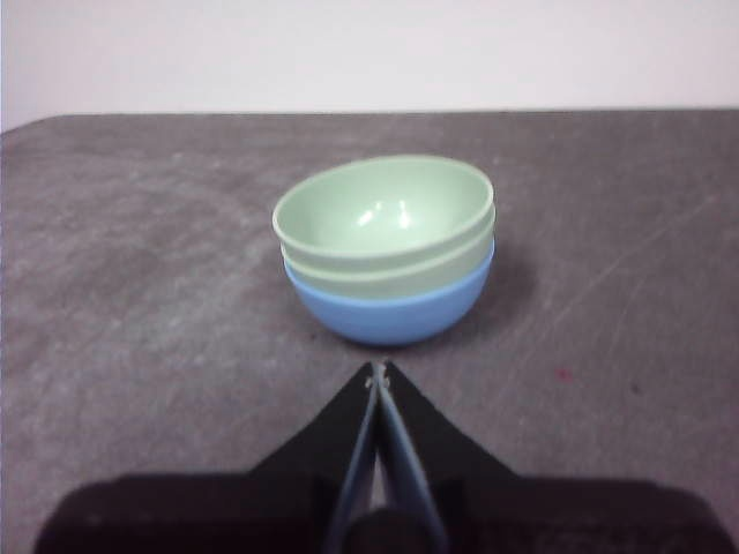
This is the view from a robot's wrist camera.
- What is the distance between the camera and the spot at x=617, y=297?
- 35.3 cm
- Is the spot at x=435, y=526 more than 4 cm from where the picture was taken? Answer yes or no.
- Yes
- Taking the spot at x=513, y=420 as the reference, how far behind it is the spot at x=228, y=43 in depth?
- 50.0 cm
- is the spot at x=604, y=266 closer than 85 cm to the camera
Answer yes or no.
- Yes
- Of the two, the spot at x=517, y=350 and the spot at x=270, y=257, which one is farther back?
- The spot at x=270, y=257
